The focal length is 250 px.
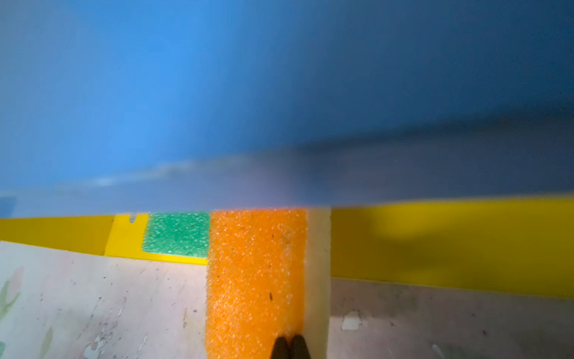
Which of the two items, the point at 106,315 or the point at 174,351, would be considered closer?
the point at 174,351

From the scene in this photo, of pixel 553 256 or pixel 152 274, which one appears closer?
pixel 553 256

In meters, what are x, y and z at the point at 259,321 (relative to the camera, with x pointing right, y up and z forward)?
(-0.010, -0.051, 0.093)

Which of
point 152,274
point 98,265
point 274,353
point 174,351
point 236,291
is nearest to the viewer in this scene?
point 274,353

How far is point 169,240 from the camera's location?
18.4cm

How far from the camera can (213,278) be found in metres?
0.114

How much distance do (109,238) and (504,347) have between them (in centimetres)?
31.5

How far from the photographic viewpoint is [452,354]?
0.383 feet

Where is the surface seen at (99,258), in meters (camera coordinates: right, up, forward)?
(-0.204, -0.081, 0.269)

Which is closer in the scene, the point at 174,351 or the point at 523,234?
the point at 523,234

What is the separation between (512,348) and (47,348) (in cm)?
39.9

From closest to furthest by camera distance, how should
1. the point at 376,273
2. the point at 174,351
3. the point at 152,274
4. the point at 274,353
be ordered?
1. the point at 274,353
2. the point at 376,273
3. the point at 174,351
4. the point at 152,274

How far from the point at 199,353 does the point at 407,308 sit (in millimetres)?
146

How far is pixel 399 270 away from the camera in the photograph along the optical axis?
0.135 meters

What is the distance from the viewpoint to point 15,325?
300mm

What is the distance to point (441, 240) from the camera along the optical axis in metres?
0.129

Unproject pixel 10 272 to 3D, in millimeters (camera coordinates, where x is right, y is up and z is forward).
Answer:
(-396, -124, 352)

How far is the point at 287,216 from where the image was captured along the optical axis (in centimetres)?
9.4

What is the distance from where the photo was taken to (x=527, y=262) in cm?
11.1

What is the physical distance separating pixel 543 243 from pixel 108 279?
1.098 ft

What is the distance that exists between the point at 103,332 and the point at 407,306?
0.267 m

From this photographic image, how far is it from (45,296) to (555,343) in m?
0.451

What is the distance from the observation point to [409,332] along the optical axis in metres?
0.127
